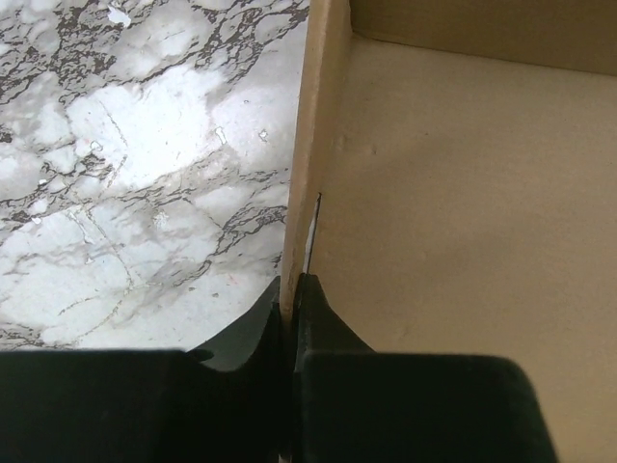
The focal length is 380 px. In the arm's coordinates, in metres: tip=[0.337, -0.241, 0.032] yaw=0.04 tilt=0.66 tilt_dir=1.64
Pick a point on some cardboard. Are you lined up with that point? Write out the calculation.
Cardboard: pixel (466, 178)
Going straight down, the gripper lands at: (296, 269)
Error right in the picture ≈ 0.072 m
Error up in the picture ≈ 0.039 m
Picture right, in the arm's axes = (cos(yaw), sin(yaw)) = (cos(0.04), sin(0.04)) = (0.999, 0.040)
Picture up, in the arm's axes = (-sin(yaw), cos(yaw)) = (-0.040, 0.999)
Move = error right · picture right + error up · picture up = 0.072 · (0.999, 0.040) + 0.039 · (-0.040, 0.999) = (0.070, 0.042) m
Goal = tip + move = (0.337, -0.241) + (0.070, 0.042) = (0.407, -0.199) m
Distance to move = √(0.070² + 0.042²) = 0.082 m
Lined up (within 0.02 m)? 0.082 ≥ 0.02, so no
